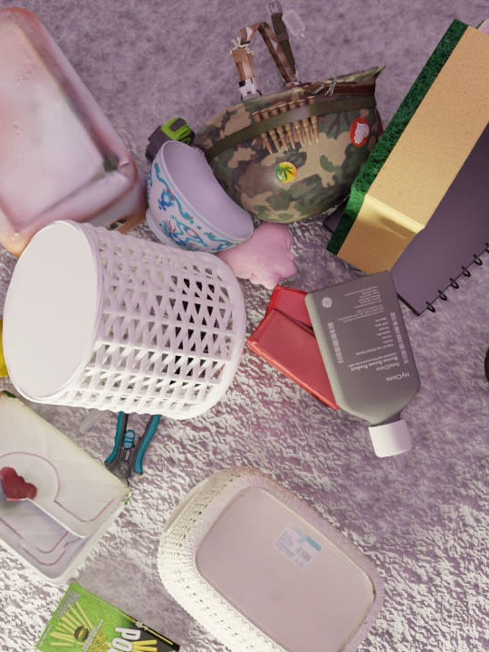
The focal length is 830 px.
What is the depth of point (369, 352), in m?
0.795
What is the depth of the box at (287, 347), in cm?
92.3
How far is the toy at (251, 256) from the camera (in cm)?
97.8
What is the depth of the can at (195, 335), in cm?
98.0
